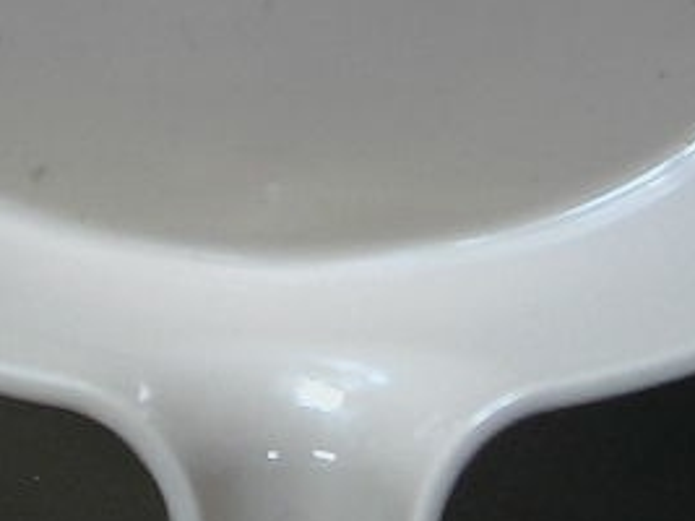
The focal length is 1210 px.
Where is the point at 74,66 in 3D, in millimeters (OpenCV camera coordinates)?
(-44, -31, 189)

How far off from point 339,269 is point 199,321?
28mm

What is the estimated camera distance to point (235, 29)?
0.629ft

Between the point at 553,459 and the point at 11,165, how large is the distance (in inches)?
4.21

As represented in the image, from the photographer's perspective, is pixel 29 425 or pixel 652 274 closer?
pixel 652 274

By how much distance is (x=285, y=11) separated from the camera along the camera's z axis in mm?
192

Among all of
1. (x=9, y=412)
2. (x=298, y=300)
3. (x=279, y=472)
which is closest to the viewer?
(x=279, y=472)

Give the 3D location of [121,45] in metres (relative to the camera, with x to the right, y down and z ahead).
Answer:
(-0.036, -0.034, 0.190)

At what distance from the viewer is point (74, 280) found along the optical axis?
0.179 m

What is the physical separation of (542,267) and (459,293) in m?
0.014

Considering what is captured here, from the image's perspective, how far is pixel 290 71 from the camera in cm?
19.4

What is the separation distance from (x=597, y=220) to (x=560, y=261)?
0.040 feet

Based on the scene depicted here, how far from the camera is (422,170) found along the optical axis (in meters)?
0.198

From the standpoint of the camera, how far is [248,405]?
15.4cm

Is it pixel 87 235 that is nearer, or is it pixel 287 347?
pixel 287 347

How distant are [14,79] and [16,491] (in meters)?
0.072

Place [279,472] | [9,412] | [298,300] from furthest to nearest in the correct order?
[9,412] → [298,300] → [279,472]

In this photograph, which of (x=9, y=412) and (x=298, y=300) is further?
(x=9, y=412)

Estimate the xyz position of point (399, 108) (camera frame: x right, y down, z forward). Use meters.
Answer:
(0.008, -0.025, 0.196)

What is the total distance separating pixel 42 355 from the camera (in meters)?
0.156

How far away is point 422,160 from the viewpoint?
0.648 feet

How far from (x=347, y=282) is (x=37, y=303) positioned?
0.047m

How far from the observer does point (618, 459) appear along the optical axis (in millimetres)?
224
